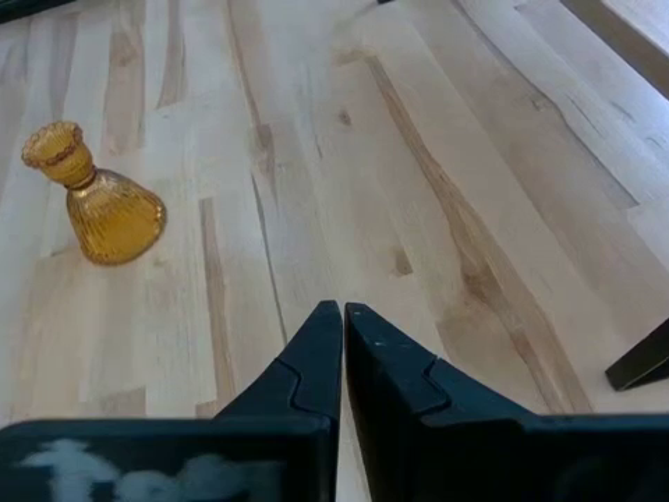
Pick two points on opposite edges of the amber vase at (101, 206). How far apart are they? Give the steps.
Physical size ≈ 10.0 cm
Endpoints: (32, 136), (145, 250)
Size in the image = √((145 − 32)² + (250 − 136)²) = 161 px
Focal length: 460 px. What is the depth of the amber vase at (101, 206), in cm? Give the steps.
Distance = focal length × physical size / size in the image = 460 × 10.0 / 161 = 28.6 cm
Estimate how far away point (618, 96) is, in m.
0.327
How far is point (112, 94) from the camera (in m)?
0.451
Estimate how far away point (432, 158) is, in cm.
32.7
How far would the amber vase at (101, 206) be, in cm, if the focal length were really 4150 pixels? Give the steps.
Distance = focal length × physical size / size in the image = 4150 × 10.0 / 161 = 257.8 cm
